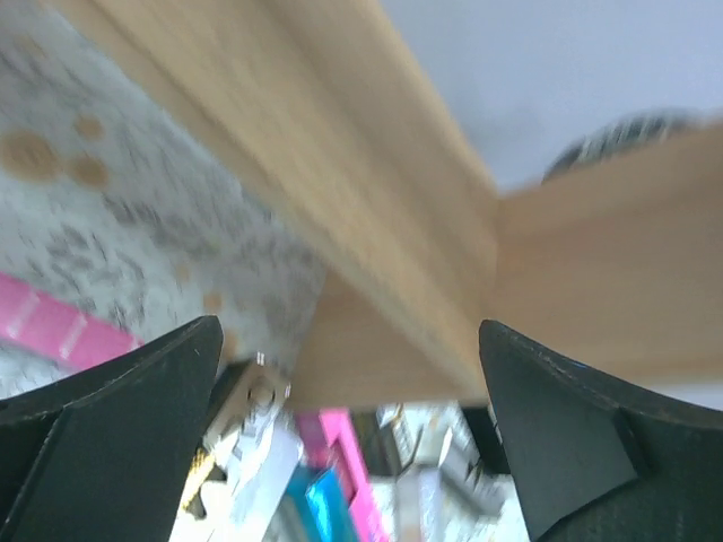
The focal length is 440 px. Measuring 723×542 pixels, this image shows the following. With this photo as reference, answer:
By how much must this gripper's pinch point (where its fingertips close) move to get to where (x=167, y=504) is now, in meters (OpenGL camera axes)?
(-0.045, -0.039, 0.040)

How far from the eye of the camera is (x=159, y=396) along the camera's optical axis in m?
0.105

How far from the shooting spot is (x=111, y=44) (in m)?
0.155

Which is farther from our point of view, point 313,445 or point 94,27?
point 313,445

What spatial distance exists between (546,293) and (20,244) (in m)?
0.363

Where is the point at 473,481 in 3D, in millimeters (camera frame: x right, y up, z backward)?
(162, -276, -589)

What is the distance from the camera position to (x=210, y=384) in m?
0.141

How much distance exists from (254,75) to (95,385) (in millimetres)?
156

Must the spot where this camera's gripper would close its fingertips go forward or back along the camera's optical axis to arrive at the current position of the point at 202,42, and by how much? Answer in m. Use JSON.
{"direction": "forward", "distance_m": 0.027}

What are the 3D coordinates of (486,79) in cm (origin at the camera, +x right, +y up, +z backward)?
(18.3, 26.8, -60.4)

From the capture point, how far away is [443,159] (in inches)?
12.90

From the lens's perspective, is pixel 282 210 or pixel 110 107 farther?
pixel 110 107

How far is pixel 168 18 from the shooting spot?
167 mm

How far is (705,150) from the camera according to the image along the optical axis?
0.299 m

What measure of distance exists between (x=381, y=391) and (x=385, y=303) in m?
0.141

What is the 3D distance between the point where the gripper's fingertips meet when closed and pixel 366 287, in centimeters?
8.6

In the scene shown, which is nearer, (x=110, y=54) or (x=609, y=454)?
(x=609, y=454)

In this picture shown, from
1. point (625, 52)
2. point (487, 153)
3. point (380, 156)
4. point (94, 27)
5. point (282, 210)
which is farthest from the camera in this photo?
point (487, 153)

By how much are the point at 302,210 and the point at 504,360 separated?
0.114 meters

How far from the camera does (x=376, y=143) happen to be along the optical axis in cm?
26.2

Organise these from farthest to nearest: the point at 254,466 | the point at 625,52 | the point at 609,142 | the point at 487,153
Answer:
the point at 487,153, the point at 625,52, the point at 609,142, the point at 254,466

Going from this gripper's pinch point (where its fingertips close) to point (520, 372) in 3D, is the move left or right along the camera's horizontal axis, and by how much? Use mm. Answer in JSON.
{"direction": "right", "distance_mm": 44}

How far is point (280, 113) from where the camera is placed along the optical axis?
8.00 inches

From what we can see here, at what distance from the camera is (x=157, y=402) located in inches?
4.07

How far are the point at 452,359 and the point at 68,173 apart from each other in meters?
0.309

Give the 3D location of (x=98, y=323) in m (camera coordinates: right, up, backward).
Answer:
(-0.166, -0.032, -0.287)

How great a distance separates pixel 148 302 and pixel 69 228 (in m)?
0.078
